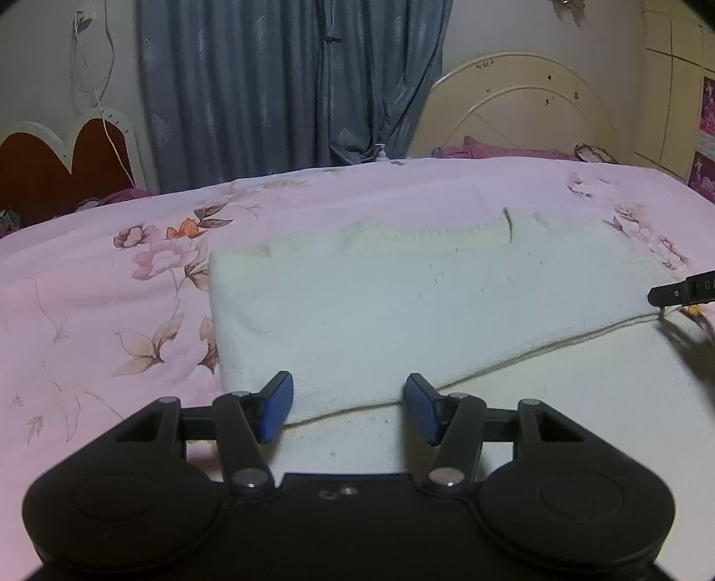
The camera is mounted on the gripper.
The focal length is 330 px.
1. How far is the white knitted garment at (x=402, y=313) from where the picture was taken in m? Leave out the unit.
0.198
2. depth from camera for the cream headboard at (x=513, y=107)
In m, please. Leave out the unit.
1.418
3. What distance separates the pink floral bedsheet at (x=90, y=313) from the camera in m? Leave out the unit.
0.201
